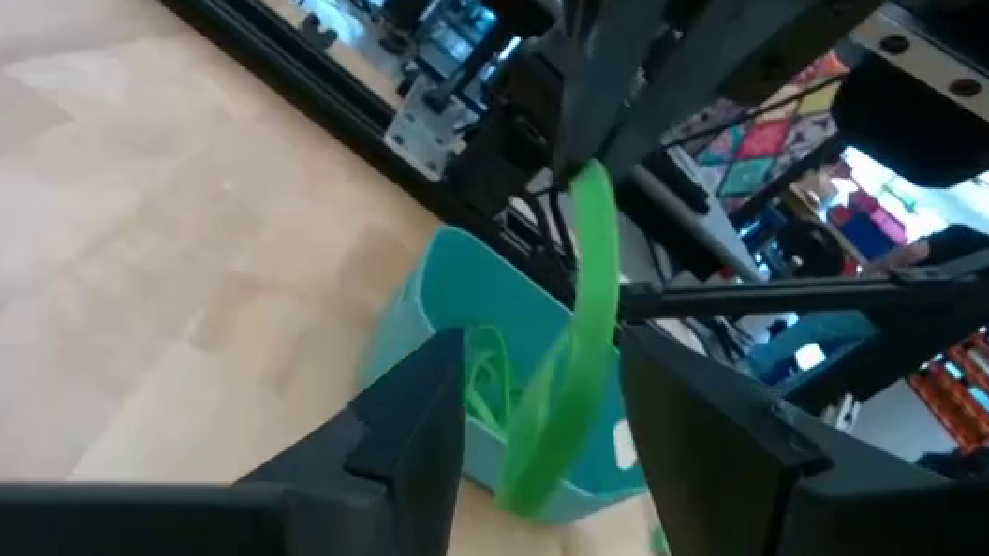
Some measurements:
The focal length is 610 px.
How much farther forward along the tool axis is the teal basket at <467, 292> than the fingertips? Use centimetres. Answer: about 22 cm
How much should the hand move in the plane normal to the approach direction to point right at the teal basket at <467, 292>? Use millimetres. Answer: 20 mm to the left / 82 mm down
